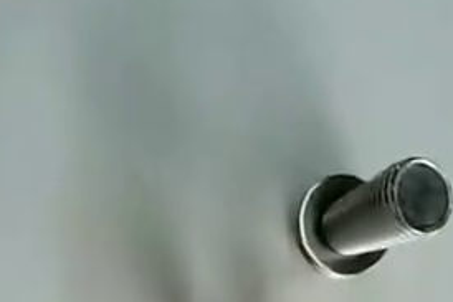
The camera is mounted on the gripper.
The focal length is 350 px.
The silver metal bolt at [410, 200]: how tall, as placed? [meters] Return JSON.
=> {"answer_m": 0.067}
